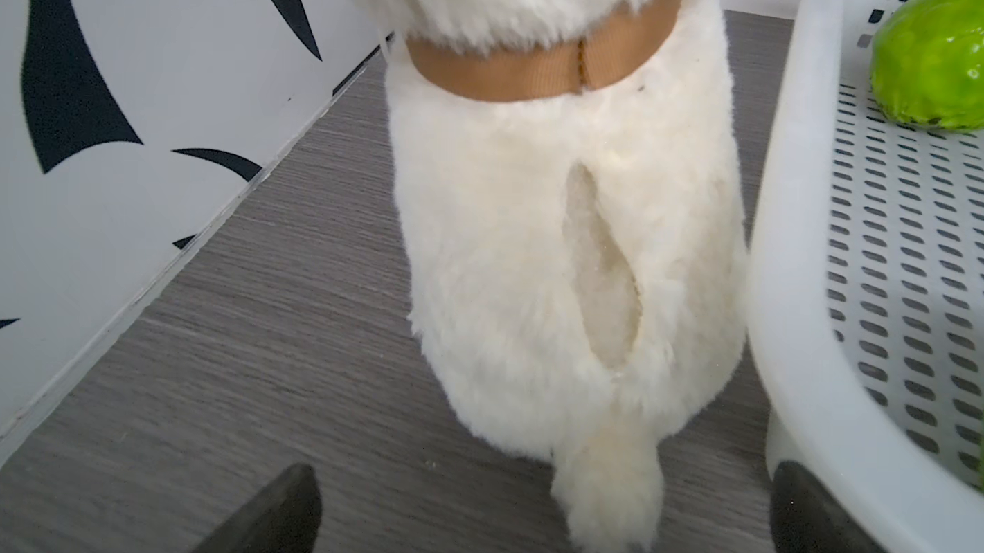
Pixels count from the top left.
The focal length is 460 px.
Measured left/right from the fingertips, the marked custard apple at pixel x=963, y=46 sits 208 mm to the right.
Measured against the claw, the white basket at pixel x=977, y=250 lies right.
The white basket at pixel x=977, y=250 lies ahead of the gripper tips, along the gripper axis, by 123 mm.
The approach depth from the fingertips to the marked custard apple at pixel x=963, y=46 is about 175 mm.
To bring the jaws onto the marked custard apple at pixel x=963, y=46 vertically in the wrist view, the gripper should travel 61 mm up.
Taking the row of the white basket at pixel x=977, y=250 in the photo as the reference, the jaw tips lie below it.
